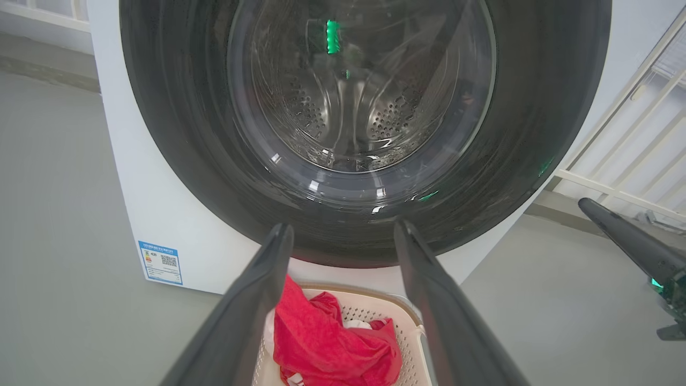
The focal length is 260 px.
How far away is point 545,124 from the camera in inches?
10.68

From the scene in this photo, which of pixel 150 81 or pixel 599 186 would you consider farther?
pixel 599 186

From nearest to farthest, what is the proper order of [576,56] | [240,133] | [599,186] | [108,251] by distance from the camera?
1. [576,56]
2. [240,133]
3. [108,251]
4. [599,186]

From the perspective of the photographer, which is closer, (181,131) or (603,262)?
(181,131)

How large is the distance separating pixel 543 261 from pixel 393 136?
1.029 metres

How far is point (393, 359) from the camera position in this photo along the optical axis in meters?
0.393

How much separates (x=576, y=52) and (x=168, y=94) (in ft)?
1.367

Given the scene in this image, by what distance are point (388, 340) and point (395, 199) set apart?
236 millimetres

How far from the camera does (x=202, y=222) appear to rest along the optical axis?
420 millimetres

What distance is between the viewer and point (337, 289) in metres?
0.481

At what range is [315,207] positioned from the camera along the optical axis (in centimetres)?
37.9

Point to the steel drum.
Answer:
[348,108]

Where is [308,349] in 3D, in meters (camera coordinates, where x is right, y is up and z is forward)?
(-0.047, -0.237, 0.366)

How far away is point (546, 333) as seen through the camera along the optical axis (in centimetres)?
70.5

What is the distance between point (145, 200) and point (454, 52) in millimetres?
487

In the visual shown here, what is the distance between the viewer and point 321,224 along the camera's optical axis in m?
0.379

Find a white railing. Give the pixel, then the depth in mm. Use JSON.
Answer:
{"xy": [616, 161], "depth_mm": 1233}

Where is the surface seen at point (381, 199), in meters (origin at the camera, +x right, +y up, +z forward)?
(0.059, -0.022, 0.384)

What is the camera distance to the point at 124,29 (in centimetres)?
24.1
